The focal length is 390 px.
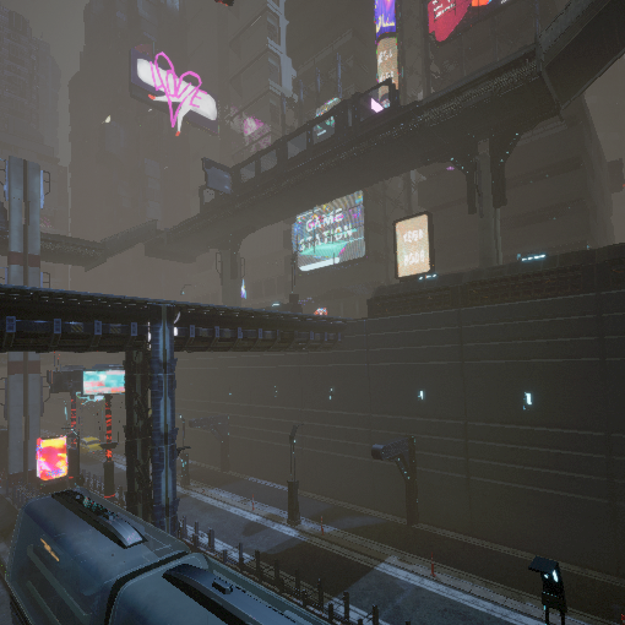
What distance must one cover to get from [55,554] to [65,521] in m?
4.78

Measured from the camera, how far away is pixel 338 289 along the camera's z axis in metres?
42.2

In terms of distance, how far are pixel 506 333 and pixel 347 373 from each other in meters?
10.0

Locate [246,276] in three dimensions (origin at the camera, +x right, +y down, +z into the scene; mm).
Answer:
(-9624, -5017, 57800)

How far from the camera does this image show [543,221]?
2974cm

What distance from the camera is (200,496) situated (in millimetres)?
26868

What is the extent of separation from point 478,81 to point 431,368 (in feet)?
50.8

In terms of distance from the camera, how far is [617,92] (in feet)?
218

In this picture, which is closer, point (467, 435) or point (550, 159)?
point (467, 435)

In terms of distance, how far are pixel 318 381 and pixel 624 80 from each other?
8014cm

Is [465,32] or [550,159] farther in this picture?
[465,32]

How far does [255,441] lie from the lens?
3132 cm

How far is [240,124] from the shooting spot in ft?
204

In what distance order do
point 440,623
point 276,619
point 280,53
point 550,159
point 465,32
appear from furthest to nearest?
1. point 280,53
2. point 465,32
3. point 550,159
4. point 440,623
5. point 276,619

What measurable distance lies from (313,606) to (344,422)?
502 inches

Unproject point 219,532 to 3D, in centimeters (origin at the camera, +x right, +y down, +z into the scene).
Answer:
(-519, 1237, 2094)

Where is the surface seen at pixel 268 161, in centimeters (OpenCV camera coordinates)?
(-619, -2106, 5723)

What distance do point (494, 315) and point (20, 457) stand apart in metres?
36.5

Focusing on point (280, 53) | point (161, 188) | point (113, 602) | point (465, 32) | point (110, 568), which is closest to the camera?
point (113, 602)

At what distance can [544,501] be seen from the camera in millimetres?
17572

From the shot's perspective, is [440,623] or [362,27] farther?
[362,27]

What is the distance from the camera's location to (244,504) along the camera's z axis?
25141mm

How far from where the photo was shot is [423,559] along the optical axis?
1746 centimetres
